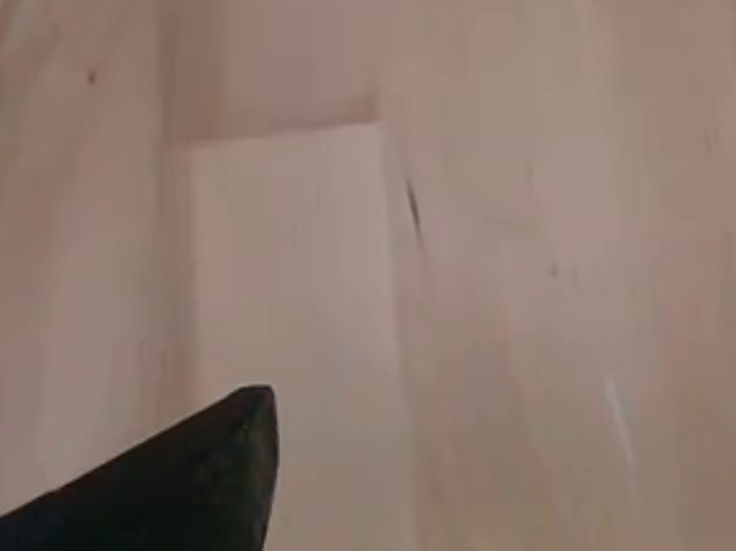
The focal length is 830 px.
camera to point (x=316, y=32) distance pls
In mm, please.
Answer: About 178mm
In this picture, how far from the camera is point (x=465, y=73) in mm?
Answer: About 171mm
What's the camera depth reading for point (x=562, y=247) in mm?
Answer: About 163mm
